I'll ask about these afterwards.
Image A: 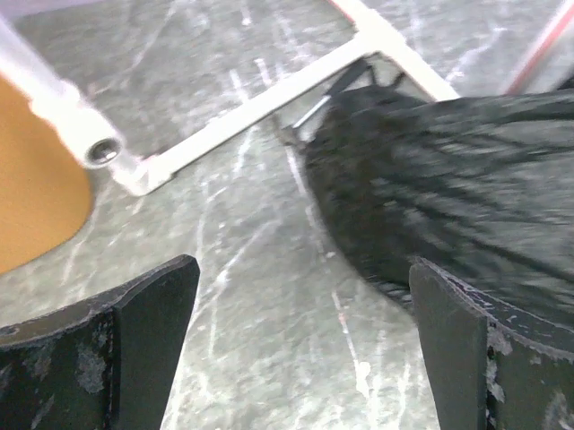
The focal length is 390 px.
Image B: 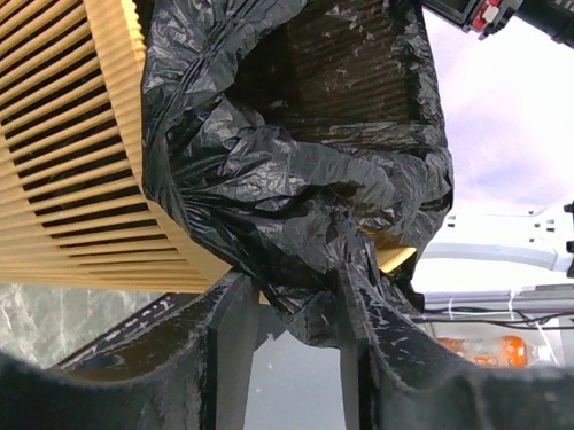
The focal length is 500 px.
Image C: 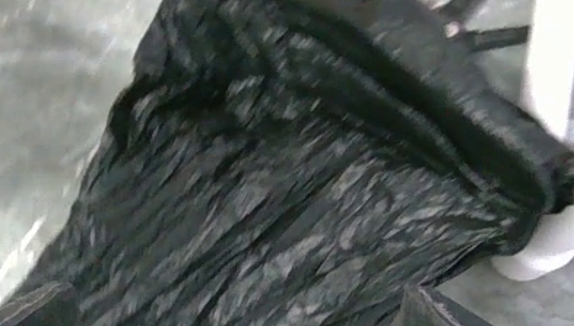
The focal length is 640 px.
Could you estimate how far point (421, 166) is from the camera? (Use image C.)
around 260 millimeters
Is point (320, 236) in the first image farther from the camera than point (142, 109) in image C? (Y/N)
Y
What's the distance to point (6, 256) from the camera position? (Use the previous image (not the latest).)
around 264 millimeters
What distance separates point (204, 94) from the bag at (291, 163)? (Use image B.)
around 32 millimeters
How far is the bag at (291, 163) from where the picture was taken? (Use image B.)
around 148 millimeters
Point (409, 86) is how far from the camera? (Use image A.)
around 506 millimeters
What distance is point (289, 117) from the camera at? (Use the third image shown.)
around 315 millimeters
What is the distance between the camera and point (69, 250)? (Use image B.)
around 220 millimeters
